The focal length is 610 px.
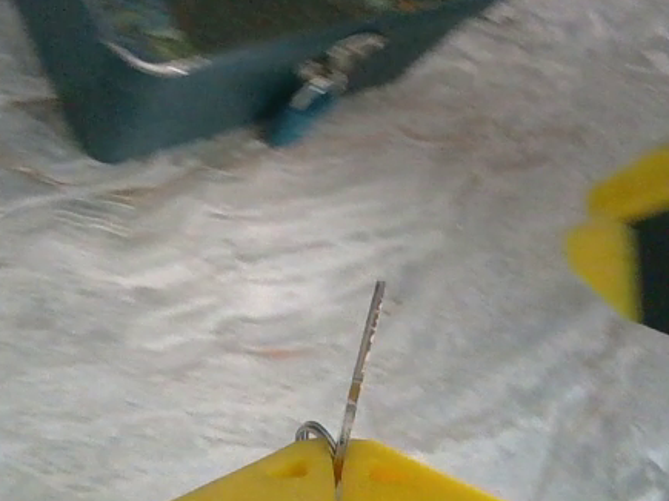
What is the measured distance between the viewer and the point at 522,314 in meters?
0.306

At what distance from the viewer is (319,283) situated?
0.253 metres

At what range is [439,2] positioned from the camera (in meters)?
0.221

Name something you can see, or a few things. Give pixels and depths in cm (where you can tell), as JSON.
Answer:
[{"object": "key", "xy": [360, 366]}, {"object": "padlock", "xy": [299, 116], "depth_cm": 23.9}]

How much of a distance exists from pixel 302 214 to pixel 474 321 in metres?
0.099

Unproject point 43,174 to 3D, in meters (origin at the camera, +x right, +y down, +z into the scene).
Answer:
(-0.102, -0.027, 0.210)

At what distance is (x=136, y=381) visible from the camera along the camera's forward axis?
0.682 feet

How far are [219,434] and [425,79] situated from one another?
20.4 cm

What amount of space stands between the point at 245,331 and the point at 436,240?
10.8 cm

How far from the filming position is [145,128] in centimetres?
19.6

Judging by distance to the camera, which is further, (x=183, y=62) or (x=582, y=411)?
(x=582, y=411)

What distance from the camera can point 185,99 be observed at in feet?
0.608

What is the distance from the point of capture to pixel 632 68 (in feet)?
1.363

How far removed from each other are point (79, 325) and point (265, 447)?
0.080 metres

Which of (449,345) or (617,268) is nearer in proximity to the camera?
(617,268)

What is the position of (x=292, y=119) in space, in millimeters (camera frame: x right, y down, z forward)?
(-17, -52, 240)

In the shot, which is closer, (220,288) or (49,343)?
(49,343)

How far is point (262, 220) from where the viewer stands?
0.813 ft
